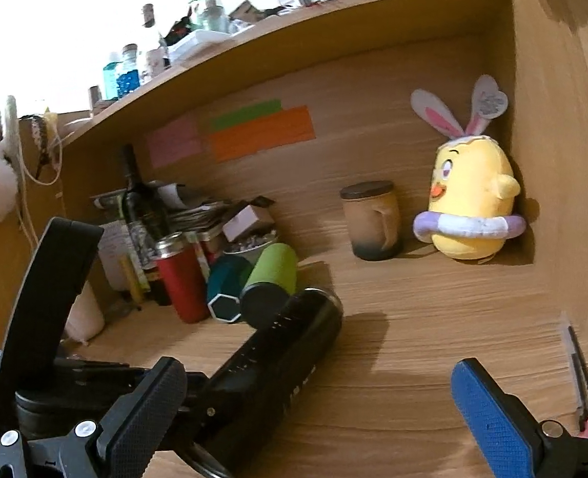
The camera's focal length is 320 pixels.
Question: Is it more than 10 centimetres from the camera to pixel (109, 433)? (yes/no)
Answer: No

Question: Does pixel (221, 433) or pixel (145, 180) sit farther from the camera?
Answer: Pixel (145, 180)

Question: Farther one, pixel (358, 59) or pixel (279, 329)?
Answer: Pixel (358, 59)

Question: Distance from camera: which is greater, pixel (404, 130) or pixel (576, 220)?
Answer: Pixel (404, 130)

